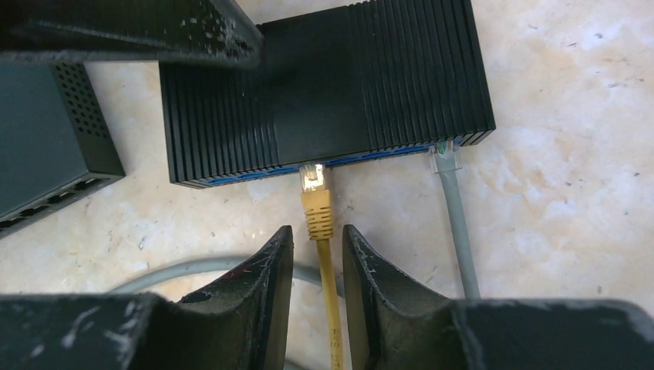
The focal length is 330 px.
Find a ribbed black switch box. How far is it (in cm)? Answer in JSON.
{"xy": [364, 89], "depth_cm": 13.9}
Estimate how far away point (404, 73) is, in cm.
13.7
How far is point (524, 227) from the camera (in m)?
0.15
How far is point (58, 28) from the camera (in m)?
0.10
